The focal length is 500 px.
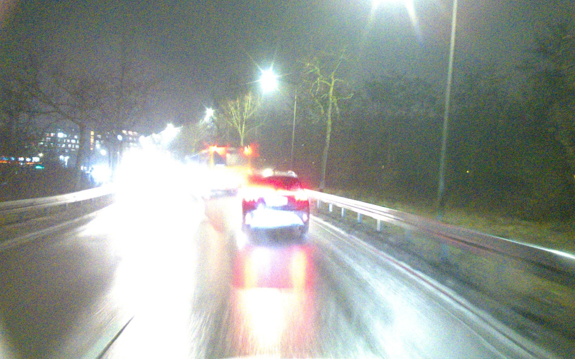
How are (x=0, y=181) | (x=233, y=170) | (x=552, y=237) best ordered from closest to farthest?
(x=552, y=237), (x=0, y=181), (x=233, y=170)

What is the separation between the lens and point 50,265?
8.57 m

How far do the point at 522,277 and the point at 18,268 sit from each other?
7771mm

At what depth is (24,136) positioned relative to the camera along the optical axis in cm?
3192

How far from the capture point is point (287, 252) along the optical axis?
11267mm

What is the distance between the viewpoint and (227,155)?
1193 inches

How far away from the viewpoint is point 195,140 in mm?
68968

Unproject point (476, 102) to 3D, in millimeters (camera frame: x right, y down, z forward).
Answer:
(13009, -5076, 34047)

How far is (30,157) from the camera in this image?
119ft

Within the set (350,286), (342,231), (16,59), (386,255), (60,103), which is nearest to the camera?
(350,286)

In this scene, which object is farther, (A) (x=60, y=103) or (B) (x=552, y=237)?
(A) (x=60, y=103)

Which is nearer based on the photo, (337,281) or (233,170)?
(337,281)

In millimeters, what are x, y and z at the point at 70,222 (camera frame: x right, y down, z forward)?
(-6530, 1231, 15100)

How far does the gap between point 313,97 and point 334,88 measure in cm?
139

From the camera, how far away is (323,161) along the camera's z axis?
23333 millimetres

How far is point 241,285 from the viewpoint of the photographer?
7129mm

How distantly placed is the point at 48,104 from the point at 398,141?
113ft

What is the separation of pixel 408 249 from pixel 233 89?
1512 inches

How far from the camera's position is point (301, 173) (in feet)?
38.1

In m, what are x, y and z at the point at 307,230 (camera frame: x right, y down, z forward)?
(0.47, 1.12, 11.56)

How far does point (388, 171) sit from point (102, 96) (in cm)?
2474

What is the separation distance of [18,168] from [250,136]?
25903mm

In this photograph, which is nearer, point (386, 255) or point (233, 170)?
point (386, 255)
